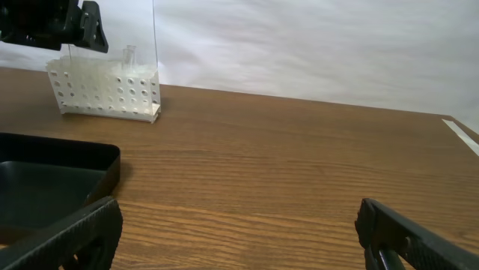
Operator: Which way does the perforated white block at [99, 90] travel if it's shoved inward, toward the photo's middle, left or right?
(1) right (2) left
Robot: 1
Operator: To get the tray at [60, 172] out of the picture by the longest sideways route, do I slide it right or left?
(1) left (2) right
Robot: 2
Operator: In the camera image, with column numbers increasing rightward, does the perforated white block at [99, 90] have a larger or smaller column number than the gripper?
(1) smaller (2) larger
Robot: 1
